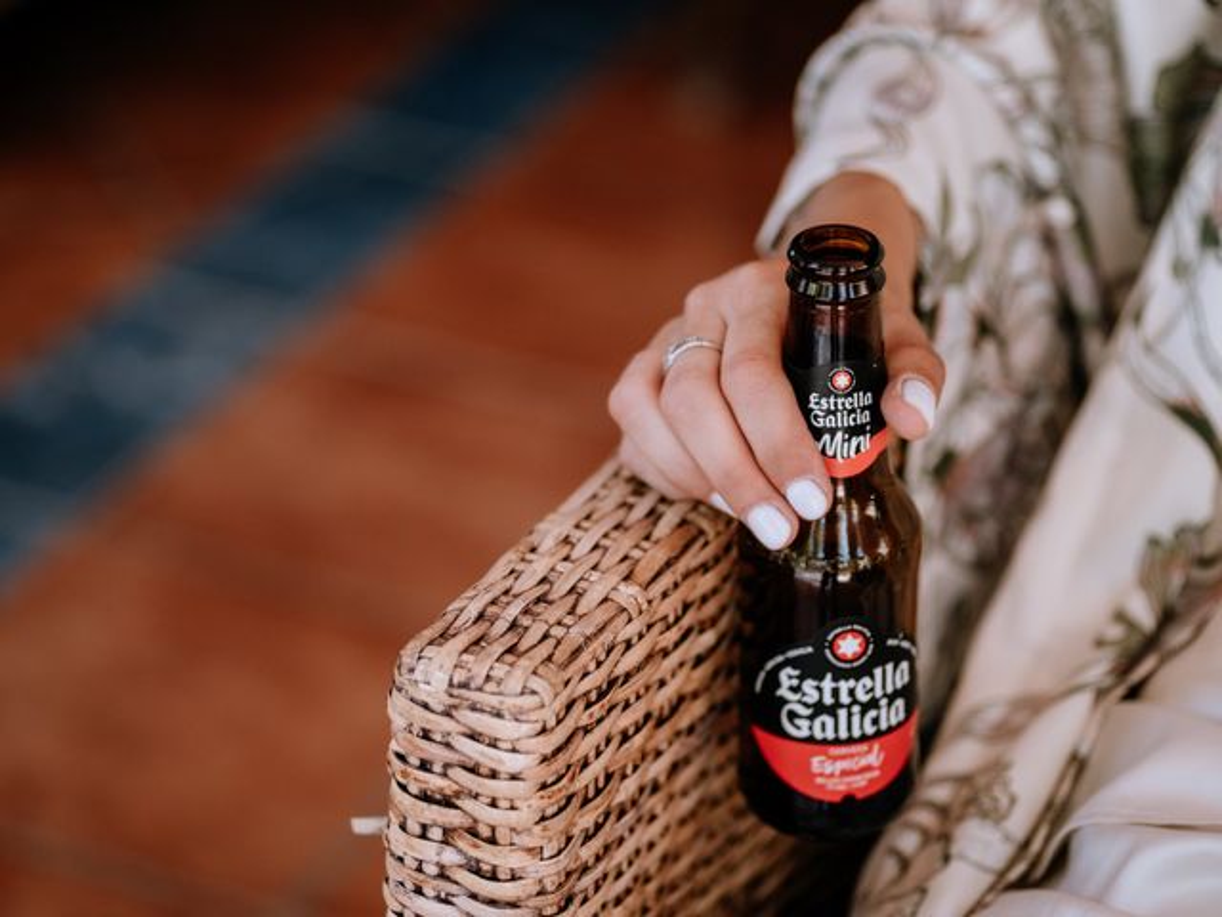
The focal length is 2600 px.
(1) Does a 29 millimeters opening suffice to grasp the beer bottle @ x=831, y=575 across its width? Answer yes or no.
Solution: no
(2) The beer bottle @ x=831, y=575 — how long is it?
Solution: 175 millimeters
(3) At what distance from the camera does the beer bottle @ x=831, y=575 appear?
Solution: 735 millimeters
